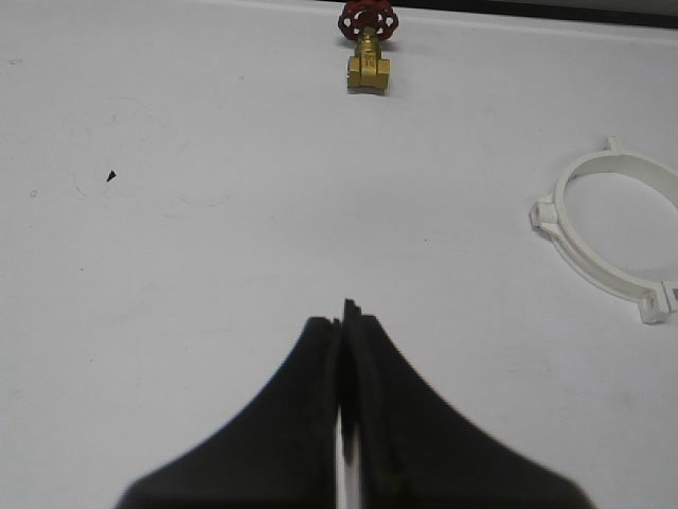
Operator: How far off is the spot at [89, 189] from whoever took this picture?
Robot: Close to 370 mm.
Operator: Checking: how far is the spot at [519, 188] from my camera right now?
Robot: The spot at [519, 188] sits about 406 mm away.
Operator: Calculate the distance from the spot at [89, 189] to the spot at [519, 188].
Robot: About 319 mm, straight-line.
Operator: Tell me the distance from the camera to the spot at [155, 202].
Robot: I'd say 368 mm.
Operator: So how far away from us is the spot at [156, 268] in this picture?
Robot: 341 mm from the camera.
